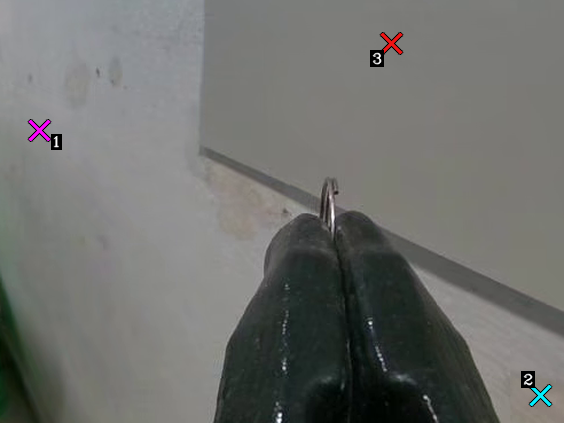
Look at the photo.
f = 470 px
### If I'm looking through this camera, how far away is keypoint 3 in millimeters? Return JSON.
{"value_mm": 195}

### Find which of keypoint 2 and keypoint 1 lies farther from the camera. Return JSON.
{"value": "keypoint 1"}

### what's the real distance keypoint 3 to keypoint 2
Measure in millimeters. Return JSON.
{"value_mm": 153}

